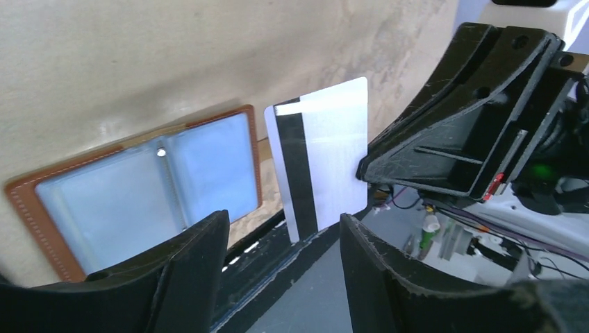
To set a cup down right next to the card holder at [109, 202], which side of the image should it go on, left or right?
Answer: left
If the brown cover at [19, 189] were slid sideways to the farther side edge of the photo, which edge would it reach, right or left?
Answer: right
